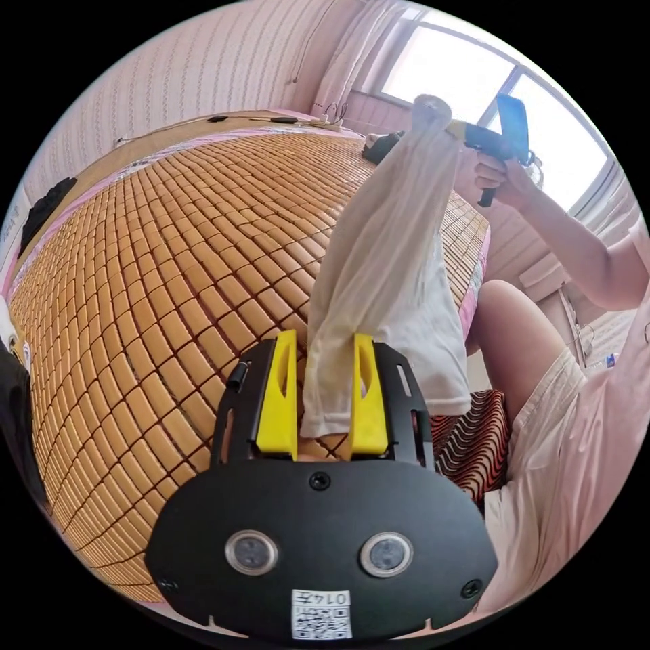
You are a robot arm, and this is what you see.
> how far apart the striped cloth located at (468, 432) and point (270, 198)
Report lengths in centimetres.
They're about 49.3 centimetres apart.
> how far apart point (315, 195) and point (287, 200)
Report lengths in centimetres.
They're about 5.8 centimetres apart.
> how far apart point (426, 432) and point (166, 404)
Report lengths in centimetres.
They're about 17.8 centimetres apart.
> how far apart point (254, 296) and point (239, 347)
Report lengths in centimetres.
They're about 5.3 centimetres apart.
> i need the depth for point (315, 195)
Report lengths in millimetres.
Approximately 287 millimetres.
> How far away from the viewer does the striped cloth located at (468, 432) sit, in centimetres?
It's roughly 22.7 centimetres from the lens.
